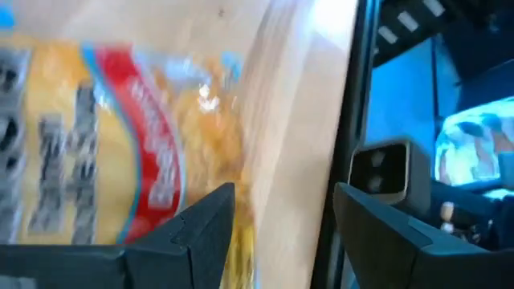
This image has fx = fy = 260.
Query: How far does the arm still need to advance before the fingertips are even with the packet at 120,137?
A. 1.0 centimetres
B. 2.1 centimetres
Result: A
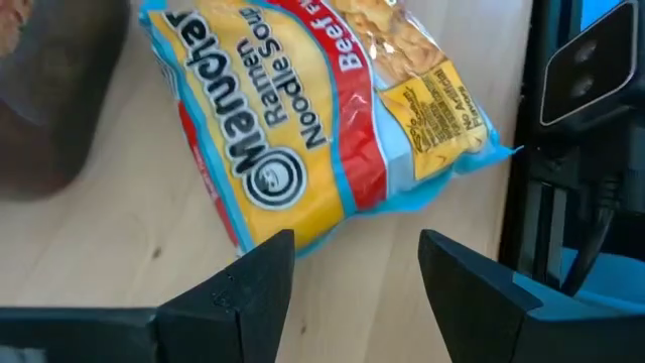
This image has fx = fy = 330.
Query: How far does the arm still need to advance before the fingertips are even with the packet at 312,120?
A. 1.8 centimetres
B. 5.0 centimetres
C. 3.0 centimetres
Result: C
